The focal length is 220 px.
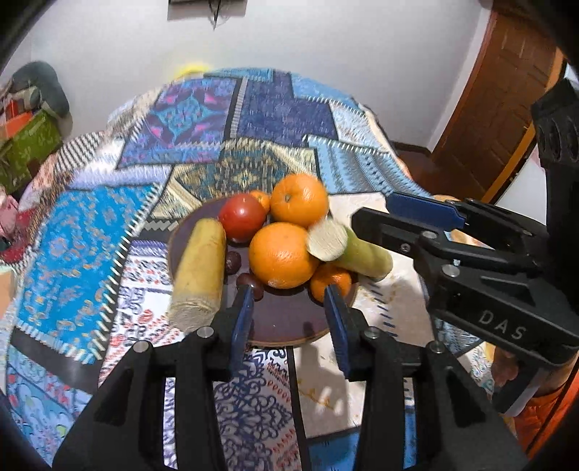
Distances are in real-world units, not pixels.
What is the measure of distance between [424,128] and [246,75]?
1928mm

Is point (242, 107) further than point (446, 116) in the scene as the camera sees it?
No

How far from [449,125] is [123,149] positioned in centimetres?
231.4

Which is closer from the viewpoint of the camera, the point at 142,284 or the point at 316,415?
the point at 316,415

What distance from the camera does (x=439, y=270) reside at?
0.065 meters

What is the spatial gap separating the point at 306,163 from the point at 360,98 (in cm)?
136.3

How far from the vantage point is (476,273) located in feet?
0.189

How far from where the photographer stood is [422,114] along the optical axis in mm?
1517

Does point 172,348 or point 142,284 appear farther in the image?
point 142,284

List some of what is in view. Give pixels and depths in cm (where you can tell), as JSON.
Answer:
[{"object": "red tomato", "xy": [242, 216], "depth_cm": 21.1}, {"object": "dark round plate", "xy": [290, 322], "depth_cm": 17.6}, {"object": "wooden door", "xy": [507, 91]}]

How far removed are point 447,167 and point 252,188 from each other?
211.3cm

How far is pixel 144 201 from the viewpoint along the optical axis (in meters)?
0.252

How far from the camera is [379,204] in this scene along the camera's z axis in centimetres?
30.2

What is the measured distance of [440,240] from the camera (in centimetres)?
8.1

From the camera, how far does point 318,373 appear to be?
0.523 feet

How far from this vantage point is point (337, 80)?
1174 millimetres

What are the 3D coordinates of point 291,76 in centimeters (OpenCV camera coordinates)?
(0.2, -44.0, 51.0)

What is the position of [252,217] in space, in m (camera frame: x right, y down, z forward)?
(-0.037, -0.016, 0.215)
